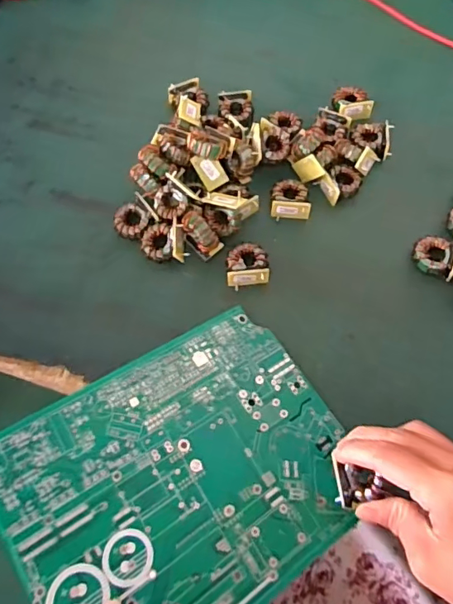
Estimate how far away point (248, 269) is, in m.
0.427
